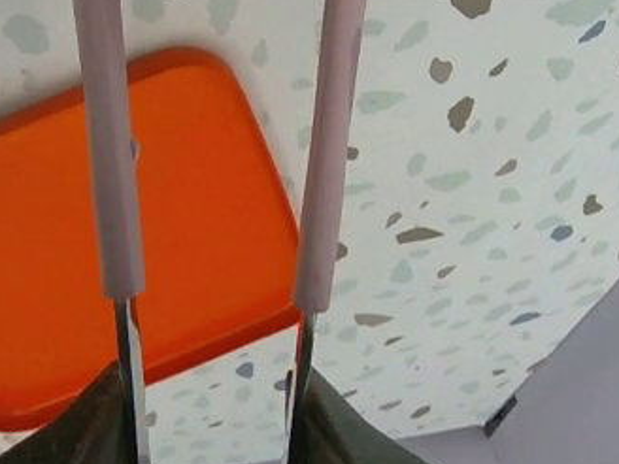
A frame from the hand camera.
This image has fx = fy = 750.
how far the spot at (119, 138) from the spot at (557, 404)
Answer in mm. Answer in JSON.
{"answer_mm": 545}
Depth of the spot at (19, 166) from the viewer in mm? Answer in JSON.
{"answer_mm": 259}
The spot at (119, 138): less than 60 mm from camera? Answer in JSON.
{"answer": false}
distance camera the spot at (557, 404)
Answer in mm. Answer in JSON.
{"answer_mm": 592}
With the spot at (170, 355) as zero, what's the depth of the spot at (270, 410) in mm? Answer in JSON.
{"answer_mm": 101}
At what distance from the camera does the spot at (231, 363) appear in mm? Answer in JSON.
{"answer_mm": 423}
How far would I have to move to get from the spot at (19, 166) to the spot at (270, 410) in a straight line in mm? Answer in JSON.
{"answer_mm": 282}
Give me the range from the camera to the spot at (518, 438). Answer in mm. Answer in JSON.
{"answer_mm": 642}
